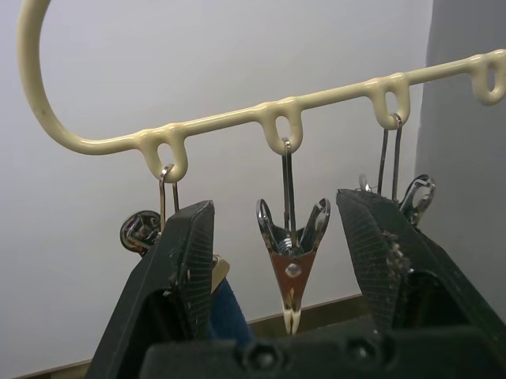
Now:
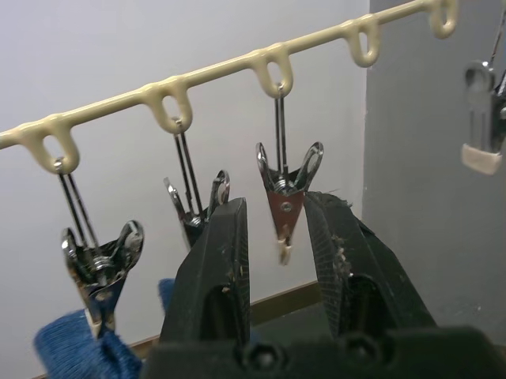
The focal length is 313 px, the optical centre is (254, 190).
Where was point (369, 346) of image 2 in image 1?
on the gripper
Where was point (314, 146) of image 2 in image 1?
moved
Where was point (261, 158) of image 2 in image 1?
moved
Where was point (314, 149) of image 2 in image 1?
moved
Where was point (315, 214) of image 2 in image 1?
on the gripper
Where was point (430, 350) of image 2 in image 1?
on the gripper
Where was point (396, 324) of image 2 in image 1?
on the gripper
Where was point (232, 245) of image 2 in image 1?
on the gripper
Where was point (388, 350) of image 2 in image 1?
on the gripper
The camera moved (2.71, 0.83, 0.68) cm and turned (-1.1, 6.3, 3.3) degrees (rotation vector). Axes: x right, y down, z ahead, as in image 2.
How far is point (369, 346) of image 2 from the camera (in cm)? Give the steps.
In image 1: it moves with the camera, so can't triangulate
Estimated depth ≈ 4.7 cm
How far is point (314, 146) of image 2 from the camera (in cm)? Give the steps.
In image 1: it moved, so can't triangulate
Estimated depth ≈ 22.0 cm
